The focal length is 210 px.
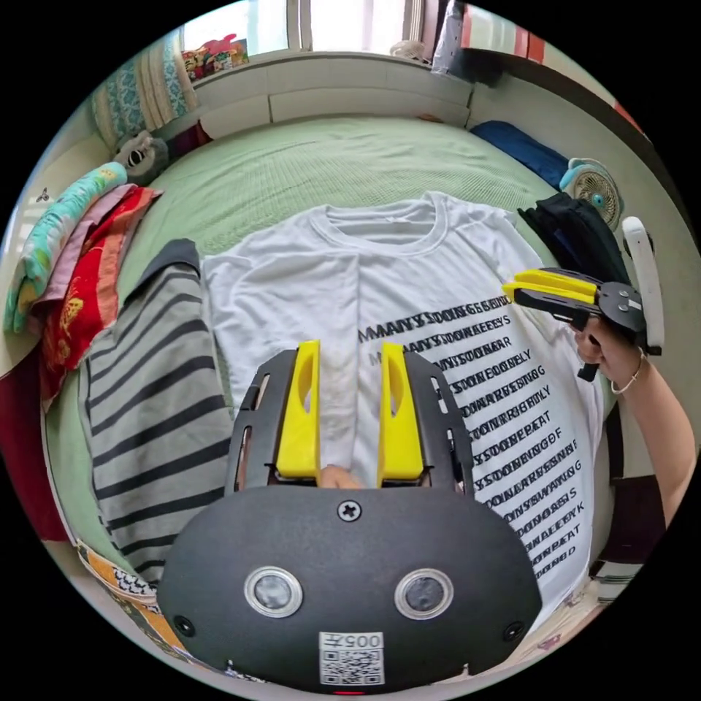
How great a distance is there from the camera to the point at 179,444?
0.143 metres

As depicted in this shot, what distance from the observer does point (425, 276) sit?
0.847ft

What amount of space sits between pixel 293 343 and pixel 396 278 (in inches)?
6.05

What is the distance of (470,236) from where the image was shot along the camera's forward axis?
0.969 ft

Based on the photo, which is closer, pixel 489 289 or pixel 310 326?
pixel 310 326

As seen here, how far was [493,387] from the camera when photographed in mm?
220

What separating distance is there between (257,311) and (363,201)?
0.277m

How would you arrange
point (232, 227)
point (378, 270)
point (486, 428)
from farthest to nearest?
point (232, 227), point (378, 270), point (486, 428)

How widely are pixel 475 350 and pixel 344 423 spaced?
0.606 ft

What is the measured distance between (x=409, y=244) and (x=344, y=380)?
220 millimetres

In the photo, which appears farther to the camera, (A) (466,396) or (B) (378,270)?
(B) (378,270)

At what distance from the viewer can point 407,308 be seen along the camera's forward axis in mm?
243

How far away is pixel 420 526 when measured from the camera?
42 mm

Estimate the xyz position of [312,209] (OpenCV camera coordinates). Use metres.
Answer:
(-0.068, -0.249, 0.296)

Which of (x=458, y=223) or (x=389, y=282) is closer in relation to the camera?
(x=389, y=282)

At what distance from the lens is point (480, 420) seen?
0.209 m

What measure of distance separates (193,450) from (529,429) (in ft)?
1.298

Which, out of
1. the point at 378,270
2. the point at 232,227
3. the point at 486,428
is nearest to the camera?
the point at 486,428

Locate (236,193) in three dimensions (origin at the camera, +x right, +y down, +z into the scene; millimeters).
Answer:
(-272, -380, 343)

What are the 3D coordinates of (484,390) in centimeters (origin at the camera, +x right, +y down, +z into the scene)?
(16.3, 4.3, 21.9)

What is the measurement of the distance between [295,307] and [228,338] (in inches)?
3.55

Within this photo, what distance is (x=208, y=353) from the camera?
0.175m

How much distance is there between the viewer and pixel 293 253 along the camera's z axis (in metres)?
0.260
